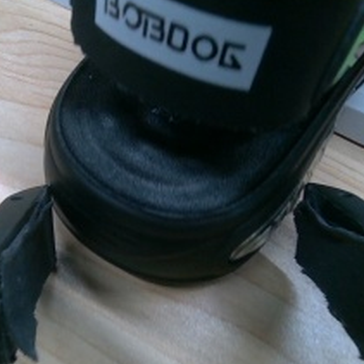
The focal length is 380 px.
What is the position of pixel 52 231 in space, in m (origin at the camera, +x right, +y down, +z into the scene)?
(-0.030, 0.011, 0.083)

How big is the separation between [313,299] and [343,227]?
0.037 meters

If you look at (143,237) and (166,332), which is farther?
(166,332)

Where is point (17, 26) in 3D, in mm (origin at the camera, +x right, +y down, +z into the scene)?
(-67, -64, 148)

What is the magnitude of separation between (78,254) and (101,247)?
0.025 meters

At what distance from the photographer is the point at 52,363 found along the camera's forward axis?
8.8 centimetres

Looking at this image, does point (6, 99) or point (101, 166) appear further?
point (6, 99)

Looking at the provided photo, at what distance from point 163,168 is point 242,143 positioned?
0.65 inches

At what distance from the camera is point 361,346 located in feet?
0.244

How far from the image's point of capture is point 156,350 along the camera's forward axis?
94mm

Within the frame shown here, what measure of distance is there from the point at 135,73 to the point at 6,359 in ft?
0.176

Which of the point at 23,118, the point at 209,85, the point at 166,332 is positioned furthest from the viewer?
the point at 23,118

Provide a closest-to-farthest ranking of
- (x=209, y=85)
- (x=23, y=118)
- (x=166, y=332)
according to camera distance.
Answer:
(x=209, y=85) < (x=166, y=332) < (x=23, y=118)

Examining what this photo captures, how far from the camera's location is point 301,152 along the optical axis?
0.253ft

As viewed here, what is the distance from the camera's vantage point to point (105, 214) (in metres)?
0.074

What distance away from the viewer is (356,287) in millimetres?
75

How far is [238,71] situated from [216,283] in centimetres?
6.6

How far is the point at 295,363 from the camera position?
0.325 ft

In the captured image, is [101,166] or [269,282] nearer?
[101,166]

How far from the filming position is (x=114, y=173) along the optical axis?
2.88 inches

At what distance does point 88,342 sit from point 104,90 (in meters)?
0.062

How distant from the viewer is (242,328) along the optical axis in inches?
3.98

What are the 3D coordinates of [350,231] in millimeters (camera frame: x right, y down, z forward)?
(33, 10, 76)
